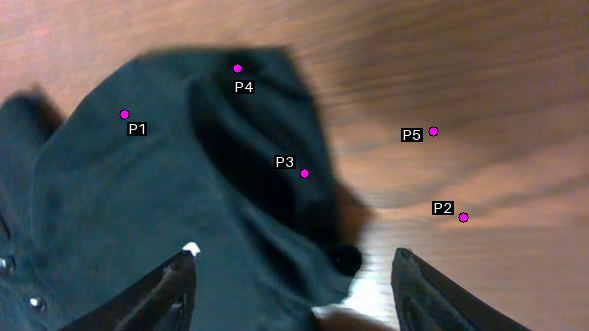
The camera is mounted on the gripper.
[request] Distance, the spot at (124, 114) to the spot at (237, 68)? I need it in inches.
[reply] 3.6 in
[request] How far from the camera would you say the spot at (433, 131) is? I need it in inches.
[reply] 6.6 in
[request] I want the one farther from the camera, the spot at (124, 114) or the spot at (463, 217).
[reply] the spot at (124, 114)
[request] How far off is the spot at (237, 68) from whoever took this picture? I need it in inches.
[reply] 7.6 in
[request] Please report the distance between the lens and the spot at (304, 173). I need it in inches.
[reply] 7.3 in
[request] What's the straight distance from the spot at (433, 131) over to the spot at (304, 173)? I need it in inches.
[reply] 3.1 in
